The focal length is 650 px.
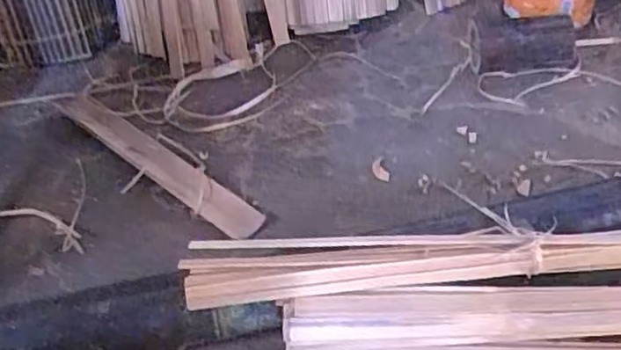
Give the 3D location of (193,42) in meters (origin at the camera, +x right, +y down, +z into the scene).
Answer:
(-0.196, -0.222, 1.084)

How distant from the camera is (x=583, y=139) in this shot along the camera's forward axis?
2.947ft

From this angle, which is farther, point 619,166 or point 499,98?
point 499,98

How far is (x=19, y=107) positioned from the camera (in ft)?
3.336

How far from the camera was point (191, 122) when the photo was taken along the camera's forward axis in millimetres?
960

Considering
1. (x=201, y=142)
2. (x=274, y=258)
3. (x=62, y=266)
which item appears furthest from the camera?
(x=201, y=142)

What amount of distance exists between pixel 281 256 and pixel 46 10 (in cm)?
70.9

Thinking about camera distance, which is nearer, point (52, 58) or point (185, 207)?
point (185, 207)

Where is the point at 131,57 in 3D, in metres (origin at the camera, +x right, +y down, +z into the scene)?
(-0.320, -0.210, 1.154)

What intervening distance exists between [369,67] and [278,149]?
238mm

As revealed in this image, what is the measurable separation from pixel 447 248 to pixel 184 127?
1.536 ft

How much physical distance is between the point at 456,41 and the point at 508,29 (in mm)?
117

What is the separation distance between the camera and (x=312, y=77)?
3.398 ft

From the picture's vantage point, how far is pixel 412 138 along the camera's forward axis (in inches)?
35.74

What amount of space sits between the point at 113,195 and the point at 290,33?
42.3 centimetres

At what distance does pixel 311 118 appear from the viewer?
97.0 cm

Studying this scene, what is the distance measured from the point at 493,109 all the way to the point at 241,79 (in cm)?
39.8

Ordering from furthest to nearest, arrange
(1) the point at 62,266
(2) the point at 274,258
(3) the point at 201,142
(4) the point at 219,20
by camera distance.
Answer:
(4) the point at 219,20 > (3) the point at 201,142 > (1) the point at 62,266 > (2) the point at 274,258

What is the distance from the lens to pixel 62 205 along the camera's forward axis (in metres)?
0.840

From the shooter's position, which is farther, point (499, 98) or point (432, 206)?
point (499, 98)

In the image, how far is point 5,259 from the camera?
2.612 ft

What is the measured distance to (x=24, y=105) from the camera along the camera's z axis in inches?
40.27

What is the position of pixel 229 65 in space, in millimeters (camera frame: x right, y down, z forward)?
(-132, -177, 1046)
